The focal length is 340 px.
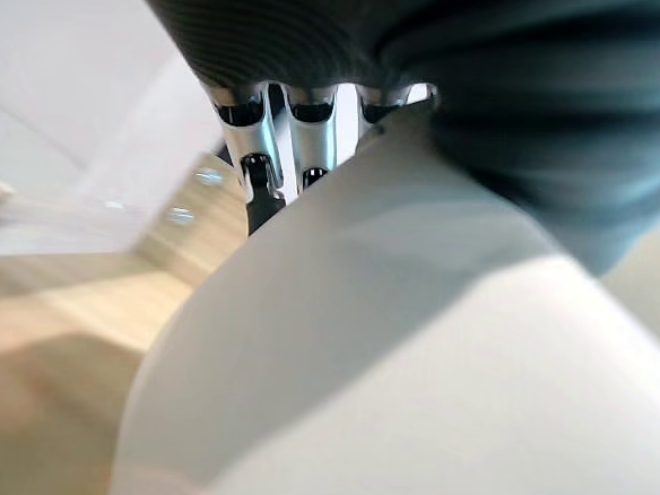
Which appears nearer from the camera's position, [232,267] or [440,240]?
[440,240]

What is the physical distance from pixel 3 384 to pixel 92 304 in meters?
0.04

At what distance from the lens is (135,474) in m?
0.07

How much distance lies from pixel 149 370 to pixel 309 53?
86mm

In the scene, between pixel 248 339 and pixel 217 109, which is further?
pixel 217 109

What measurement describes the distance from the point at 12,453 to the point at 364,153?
0.10 m

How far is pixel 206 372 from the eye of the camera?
0.216 ft

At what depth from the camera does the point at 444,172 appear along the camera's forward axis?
0.06 metres

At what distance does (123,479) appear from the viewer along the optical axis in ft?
0.23

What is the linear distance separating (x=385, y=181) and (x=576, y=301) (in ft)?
0.12

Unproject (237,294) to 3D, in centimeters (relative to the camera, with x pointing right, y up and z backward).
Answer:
(-1.8, -0.9, -6.9)

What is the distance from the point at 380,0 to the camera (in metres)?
0.04

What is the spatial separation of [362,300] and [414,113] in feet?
0.14

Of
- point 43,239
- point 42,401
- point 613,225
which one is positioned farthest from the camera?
point 43,239

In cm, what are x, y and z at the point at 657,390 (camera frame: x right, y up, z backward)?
(4.8, -2.1, -4.8)

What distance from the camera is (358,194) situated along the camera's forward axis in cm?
6.8

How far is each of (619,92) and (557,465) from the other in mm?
44

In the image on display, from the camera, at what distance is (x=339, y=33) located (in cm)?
4.9

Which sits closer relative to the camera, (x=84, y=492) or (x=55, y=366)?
(x=84, y=492)

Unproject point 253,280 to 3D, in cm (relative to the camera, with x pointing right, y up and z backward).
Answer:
(-1.5, -0.7, -6.8)

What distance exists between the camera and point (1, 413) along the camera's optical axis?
7.6 cm

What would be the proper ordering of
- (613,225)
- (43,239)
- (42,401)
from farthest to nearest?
(43,239) → (42,401) → (613,225)

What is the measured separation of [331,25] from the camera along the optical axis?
0.157 feet
